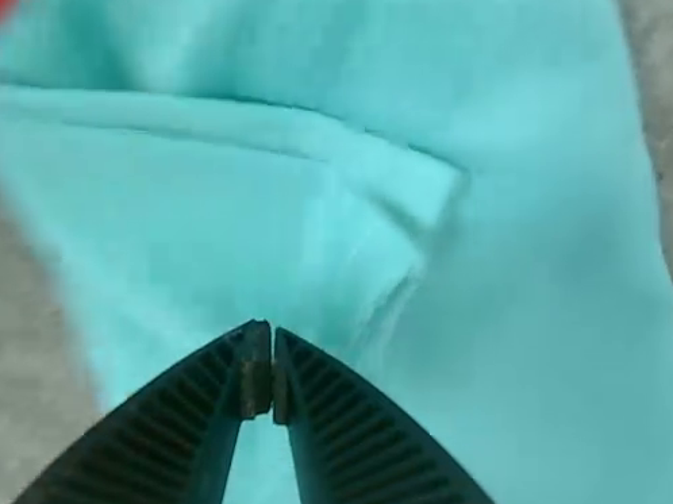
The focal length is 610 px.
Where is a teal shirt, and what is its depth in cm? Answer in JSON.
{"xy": [516, 187], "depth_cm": 13.2}
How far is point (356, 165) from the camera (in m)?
0.131
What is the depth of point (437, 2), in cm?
11.6
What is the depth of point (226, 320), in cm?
14.8
